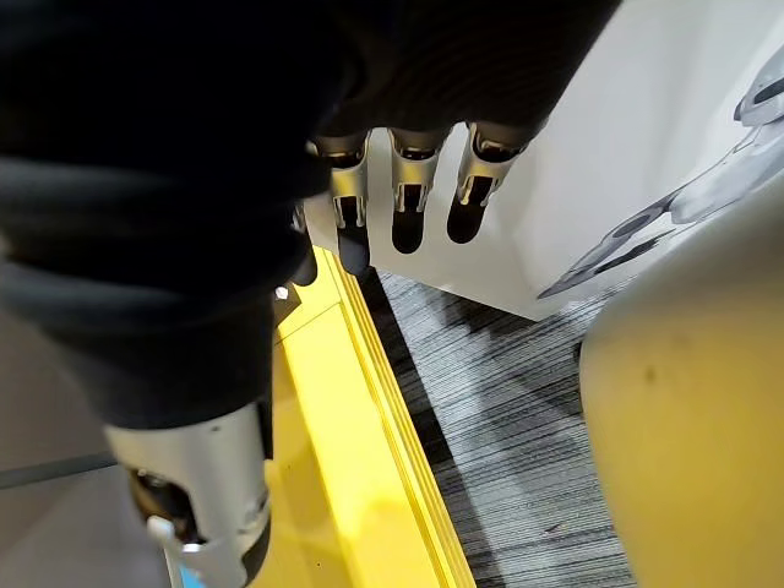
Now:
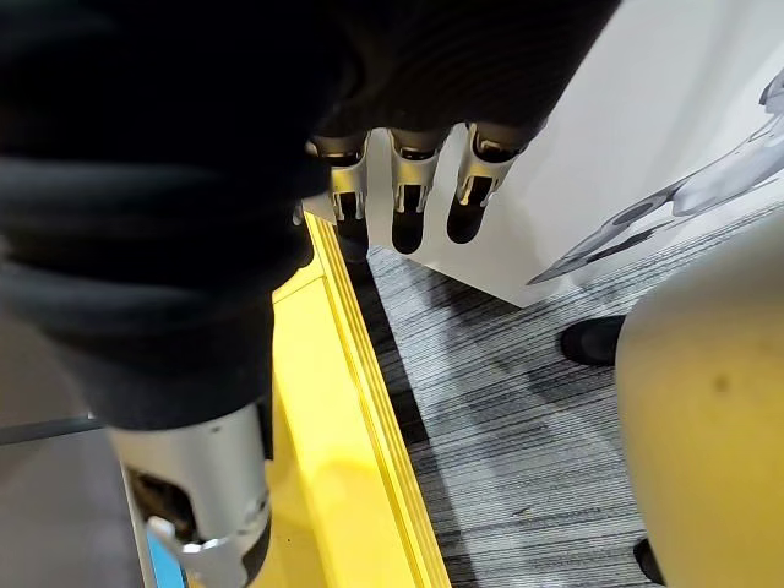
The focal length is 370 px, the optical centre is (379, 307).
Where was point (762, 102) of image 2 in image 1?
[737, 118]
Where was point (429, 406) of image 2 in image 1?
[451, 424]
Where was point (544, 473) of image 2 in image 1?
[573, 487]
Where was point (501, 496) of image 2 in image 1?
[531, 514]
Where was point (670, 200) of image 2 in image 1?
[667, 211]
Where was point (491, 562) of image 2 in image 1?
[526, 583]
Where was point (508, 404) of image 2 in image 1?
[531, 419]
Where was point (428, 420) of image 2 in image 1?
[450, 439]
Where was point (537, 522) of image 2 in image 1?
[569, 539]
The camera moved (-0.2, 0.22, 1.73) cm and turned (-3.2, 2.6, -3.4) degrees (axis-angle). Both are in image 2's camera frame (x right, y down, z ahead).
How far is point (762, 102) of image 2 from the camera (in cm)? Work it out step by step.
Match in image 1: (737, 118)
Lens distortion: too large to triangulate
Estimated depth ≈ 19.6 cm
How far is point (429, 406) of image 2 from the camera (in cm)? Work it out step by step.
Match in image 1: (451, 424)
Lens distortion: small
Without the rotation = (451, 424) rotated by (3.2, -2.6, 3.4) degrees = (426, 404)
Parallax in x = 426 - 429 = -3 px, too small to triangulate
Estimated depth ≈ 62.8 cm
